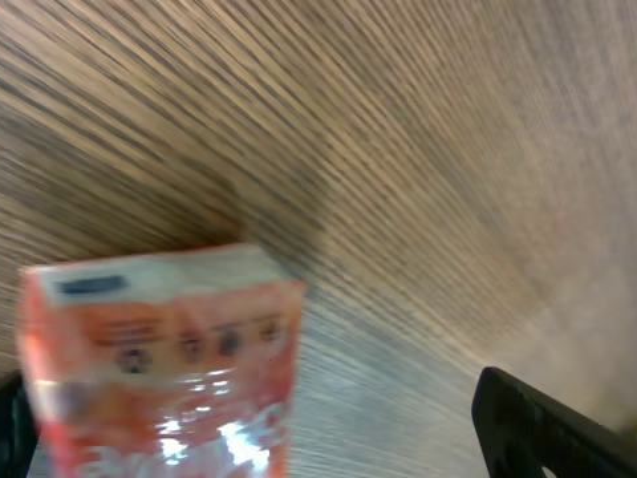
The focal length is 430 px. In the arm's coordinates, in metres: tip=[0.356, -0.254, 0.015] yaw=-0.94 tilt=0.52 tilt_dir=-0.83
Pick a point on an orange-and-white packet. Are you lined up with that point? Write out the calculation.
Orange-and-white packet: at (166, 365)
Going straight down, the gripper lands at: (206, 330)
Gap right in the picture ≈ -0.020 m
Gap up in the picture ≈ 0.017 m (measured parallel to the ground, though from here the point appears below the landing spot)
Picture right, in the arm's axes = (cos(yaw), sin(yaw)) = (cos(-0.94), sin(-0.94)) = (0.590, -0.808)
Picture up, in the arm's axes = (-sin(yaw), cos(yaw)) = (0.808, 0.590)
Move = gap right * picture right + gap up * picture up = -0.020 * (0.590, -0.808) + 0.017 * (0.808, 0.590) = (0.002, 0.026) m
Target = tip + move = (0.356, -0.254) + (0.002, 0.026) = (0.358, -0.228) m
Length of the move = sqrt(0.002^2 + 0.026^2) = 0.026 m
Lined up (within 0.02 m)? 0.026 >= 0.02, so no
